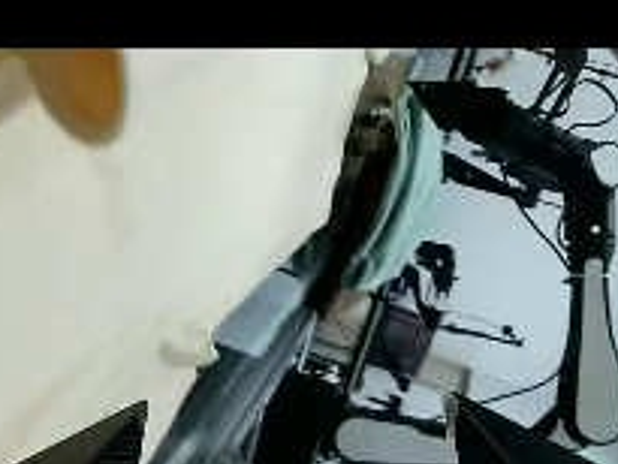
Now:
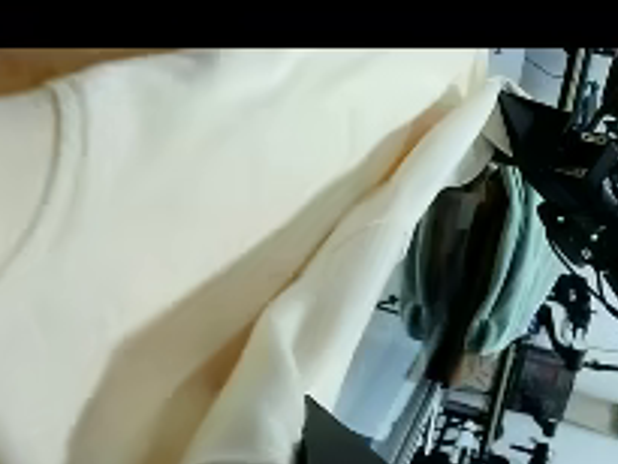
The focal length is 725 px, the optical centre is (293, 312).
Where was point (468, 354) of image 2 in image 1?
[345, 288]
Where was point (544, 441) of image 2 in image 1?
[398, 395]
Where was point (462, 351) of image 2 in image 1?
[339, 285]
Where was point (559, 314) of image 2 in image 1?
[425, 278]
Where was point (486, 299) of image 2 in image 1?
[367, 239]
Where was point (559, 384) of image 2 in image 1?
[418, 342]
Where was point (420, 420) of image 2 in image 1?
[296, 341]
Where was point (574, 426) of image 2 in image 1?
[426, 385]
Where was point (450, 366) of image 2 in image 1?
[327, 299]
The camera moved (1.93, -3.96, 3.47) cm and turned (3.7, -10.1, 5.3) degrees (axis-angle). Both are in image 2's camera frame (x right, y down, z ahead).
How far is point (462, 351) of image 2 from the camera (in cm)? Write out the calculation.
In image 1: (339, 285)
Lens distortion: small
Corrected for the turn = (339, 285) rotated by (-3.7, 10.1, -5.3) degrees = (469, 322)
Shift in y = 322 − 351 = -29 px
Pixels from centre = 322 − 312 = 10 px
Depth = (focal length × move down − pixels from centre × move ahead) ÷ shift = (725 × (-3.96) − 10 × 3.47) ÷ (-29) = (-2871 − 34.7) ÷ (-29) = -2905.7 ÷ (-29) = 100.2 cm
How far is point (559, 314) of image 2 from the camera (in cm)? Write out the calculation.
In image 1: (425, 278)
Lens distortion: small
Corrected for the turn = (425, 278) rotated by (-3.7, 10.1, -5.3) degrees = (561, 306)
Shift in y = 306 − 314 = -8 px, too small to triangulate
Depth ≈ 283.6 cm
